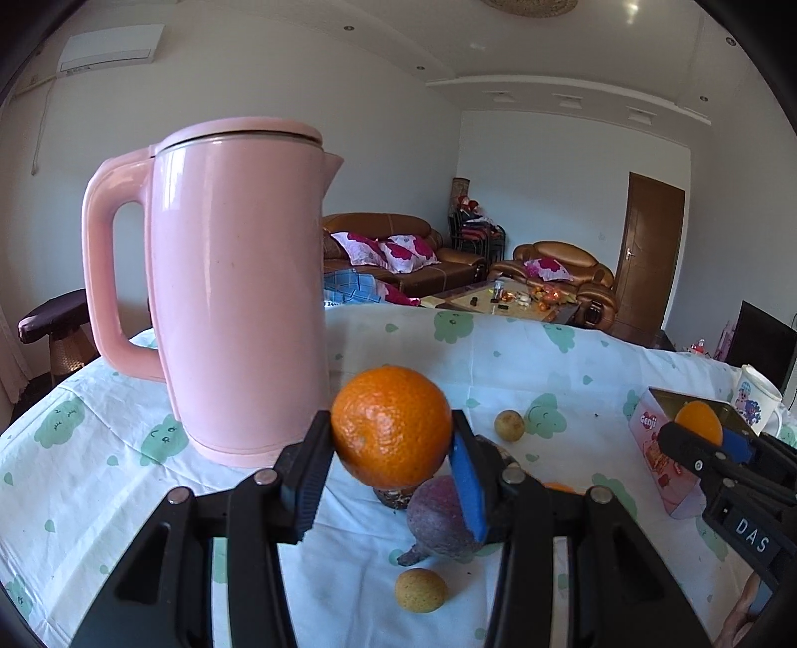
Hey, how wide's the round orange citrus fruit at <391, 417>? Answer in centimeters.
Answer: 4.3 centimetres
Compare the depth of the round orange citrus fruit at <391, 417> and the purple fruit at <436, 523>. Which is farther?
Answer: the purple fruit
